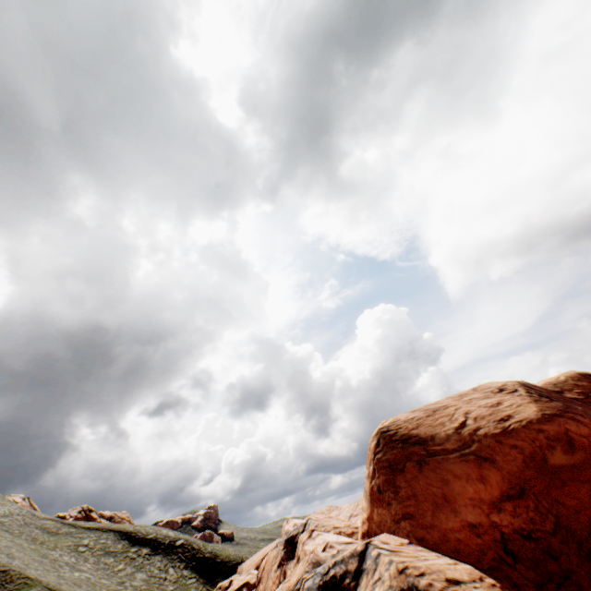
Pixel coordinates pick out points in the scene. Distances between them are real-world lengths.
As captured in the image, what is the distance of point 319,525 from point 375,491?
11714 millimetres

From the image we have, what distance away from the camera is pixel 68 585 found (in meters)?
26.4

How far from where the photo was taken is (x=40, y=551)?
33.6 metres

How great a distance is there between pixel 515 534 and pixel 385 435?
18.4ft

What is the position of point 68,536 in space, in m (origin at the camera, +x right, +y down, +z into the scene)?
(-30.88, 32.89, 40.25)

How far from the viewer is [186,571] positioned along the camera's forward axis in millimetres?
39500

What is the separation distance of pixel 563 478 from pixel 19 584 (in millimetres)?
36792

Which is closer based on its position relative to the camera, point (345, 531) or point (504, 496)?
point (504, 496)

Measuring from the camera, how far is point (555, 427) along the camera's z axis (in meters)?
11.8

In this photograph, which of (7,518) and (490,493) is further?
(7,518)

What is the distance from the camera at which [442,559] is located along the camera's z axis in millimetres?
10469

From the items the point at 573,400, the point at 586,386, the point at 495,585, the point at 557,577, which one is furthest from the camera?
the point at 586,386

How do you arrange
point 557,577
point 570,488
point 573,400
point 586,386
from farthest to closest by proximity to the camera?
point 586,386, point 573,400, point 570,488, point 557,577

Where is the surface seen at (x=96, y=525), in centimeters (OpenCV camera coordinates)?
(-3134, 3628, 4653)

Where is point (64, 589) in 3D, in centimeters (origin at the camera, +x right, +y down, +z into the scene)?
(-1900, 2415, 2427)

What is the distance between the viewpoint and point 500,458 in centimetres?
1170

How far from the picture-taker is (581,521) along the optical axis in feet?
36.0

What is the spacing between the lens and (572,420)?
1233cm

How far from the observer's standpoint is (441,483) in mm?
12008

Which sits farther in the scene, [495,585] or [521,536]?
[521,536]

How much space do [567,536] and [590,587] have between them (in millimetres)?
1396

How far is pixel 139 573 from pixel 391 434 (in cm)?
4393

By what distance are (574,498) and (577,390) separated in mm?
9899
